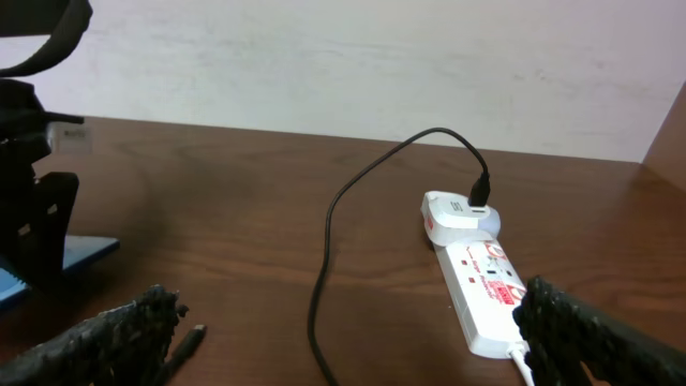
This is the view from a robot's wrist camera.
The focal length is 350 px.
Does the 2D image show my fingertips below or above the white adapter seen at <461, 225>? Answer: below
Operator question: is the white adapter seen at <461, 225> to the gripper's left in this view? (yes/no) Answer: no
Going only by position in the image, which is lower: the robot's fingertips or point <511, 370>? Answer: point <511, 370>
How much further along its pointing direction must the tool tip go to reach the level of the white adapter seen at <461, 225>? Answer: 8.9 inches
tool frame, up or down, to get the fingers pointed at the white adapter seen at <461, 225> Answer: down
